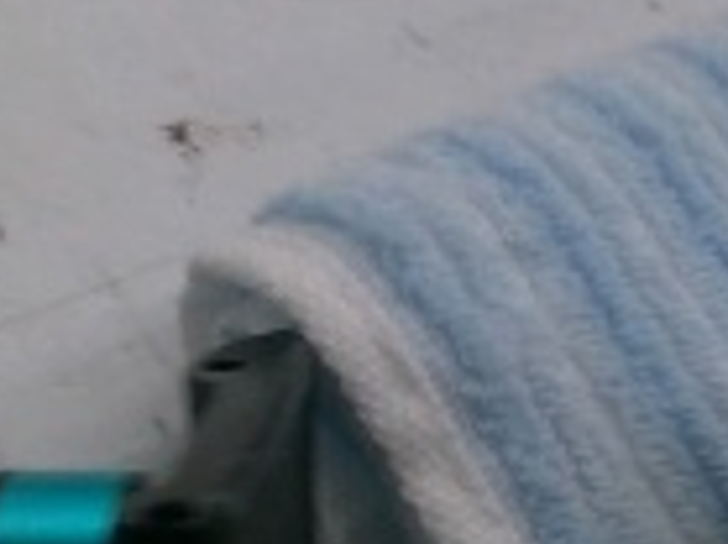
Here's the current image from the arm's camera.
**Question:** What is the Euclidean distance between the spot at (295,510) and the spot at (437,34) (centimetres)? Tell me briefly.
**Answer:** The real-world distance between the spot at (295,510) and the spot at (437,34) is approximately 10.5 centimetres.

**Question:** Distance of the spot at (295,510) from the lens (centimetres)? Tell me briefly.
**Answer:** From the viewpoint of this photo, the spot at (295,510) is 8.5 centimetres away.

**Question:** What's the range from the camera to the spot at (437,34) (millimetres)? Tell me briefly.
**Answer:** The camera sees the spot at (437,34) at a depth of 174 millimetres.

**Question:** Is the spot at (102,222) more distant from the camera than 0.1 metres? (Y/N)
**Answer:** Y

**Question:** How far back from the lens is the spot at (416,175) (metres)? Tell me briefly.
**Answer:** From the lens, the spot at (416,175) is about 0.124 metres away.

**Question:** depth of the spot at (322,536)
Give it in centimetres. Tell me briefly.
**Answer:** The distance between the lens and the spot at (322,536) is 9.8 centimetres.

